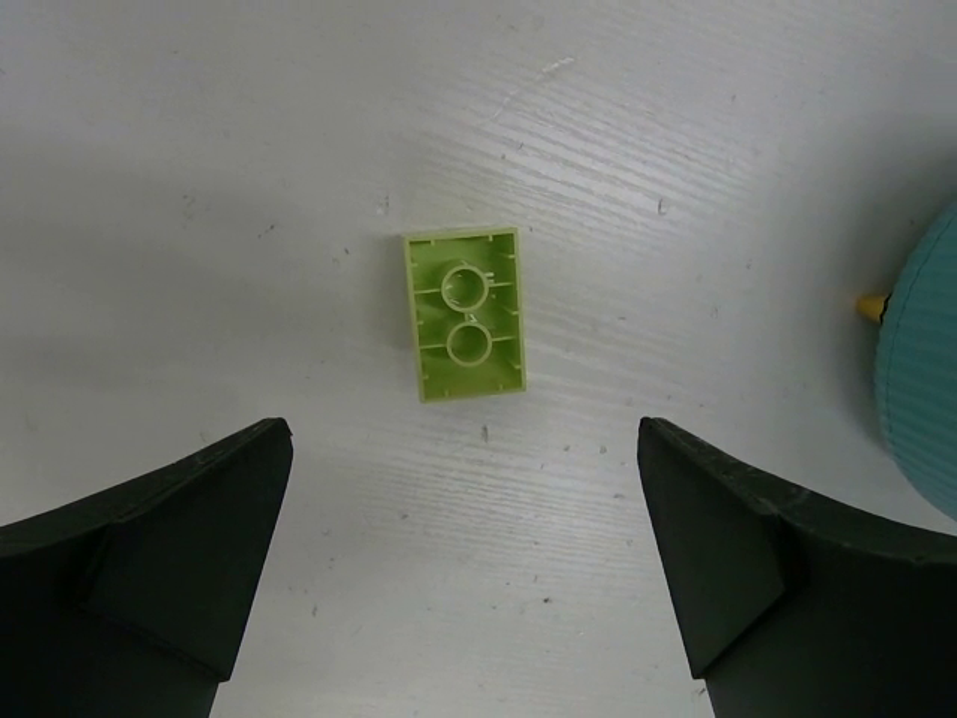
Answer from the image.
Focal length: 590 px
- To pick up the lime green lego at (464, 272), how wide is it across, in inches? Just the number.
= 1.2
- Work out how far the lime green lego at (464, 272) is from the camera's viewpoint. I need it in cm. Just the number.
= 16.5
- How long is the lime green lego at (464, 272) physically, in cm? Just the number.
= 4.7
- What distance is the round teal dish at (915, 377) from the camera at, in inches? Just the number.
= 7.1
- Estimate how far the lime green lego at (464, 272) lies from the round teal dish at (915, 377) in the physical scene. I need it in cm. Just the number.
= 14.5
